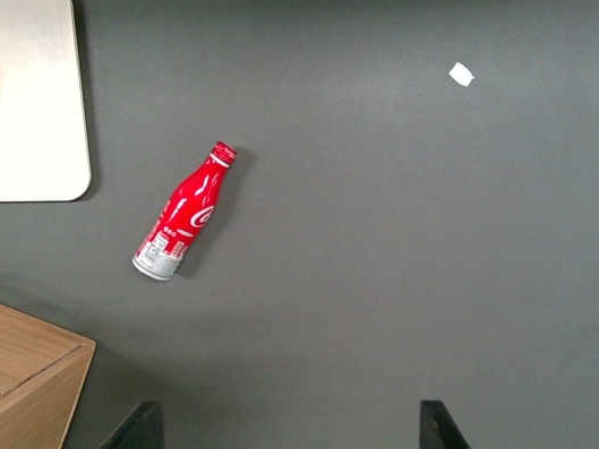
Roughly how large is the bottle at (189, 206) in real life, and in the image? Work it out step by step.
Actual size ≈ 19.0 cm
Endpoints: (147, 275), (228, 146)
Size in the image = √((228 - 147)² + (275 - 146)²) = 152 px
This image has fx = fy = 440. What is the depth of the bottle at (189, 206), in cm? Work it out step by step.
Distance from the camera = focal length · actual size / size in the image = 440 · 19.0 / 152 = 55.0 cm
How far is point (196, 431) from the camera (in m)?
0.626
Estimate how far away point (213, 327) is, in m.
0.600
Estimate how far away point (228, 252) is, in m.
0.583
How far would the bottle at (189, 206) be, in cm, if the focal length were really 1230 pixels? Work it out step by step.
Distance from the camera = focal length · actual size / size in the image = 1230 · 19.0 / 152 = 153.8 cm
